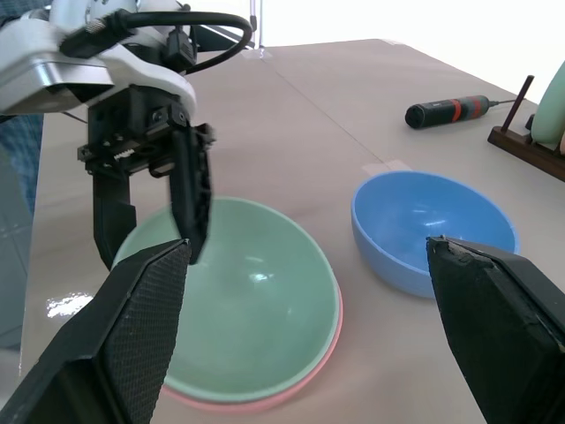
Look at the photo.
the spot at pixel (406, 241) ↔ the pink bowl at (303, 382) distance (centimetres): 18.7
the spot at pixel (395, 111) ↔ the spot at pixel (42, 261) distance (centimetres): 51.0
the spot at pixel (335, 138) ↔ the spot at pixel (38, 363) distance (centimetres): 46.2
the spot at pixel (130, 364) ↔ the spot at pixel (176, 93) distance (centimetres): 18.0
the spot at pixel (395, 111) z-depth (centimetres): 55.4
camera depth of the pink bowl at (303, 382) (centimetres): 19.1
